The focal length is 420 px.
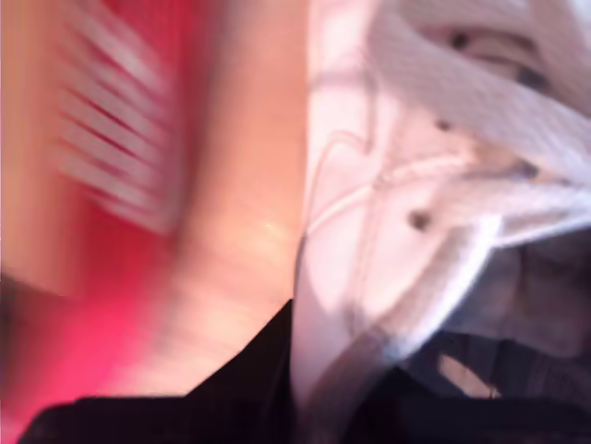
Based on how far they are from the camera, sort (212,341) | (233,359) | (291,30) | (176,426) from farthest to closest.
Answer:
1. (212,341)
2. (291,30)
3. (233,359)
4. (176,426)

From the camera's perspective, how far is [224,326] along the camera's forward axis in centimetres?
24.4

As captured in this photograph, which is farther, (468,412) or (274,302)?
(274,302)

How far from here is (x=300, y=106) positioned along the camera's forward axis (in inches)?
8.19

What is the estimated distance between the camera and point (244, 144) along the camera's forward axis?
8.64 inches

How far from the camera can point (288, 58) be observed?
0.670ft

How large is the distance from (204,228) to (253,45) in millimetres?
99

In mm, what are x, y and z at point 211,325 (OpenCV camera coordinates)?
(-52, 60, 245)

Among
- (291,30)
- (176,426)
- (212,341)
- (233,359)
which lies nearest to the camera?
(176,426)

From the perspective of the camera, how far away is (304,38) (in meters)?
0.201

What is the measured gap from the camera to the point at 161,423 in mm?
54

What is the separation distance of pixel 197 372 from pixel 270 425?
188 millimetres

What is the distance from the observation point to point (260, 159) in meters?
0.219

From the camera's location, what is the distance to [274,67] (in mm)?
207

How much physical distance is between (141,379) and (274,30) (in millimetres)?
218

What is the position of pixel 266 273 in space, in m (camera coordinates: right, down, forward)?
(-0.019, 0.028, 0.231)

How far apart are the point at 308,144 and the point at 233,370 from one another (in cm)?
12.6

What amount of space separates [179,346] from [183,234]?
7.0 cm

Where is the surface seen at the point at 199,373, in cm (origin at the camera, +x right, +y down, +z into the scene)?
(-6.1, 9.1, 25.3)

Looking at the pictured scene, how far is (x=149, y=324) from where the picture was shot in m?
0.253

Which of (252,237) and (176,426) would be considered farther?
(252,237)

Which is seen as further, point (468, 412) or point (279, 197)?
point (279, 197)

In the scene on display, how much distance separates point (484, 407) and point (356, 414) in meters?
0.028
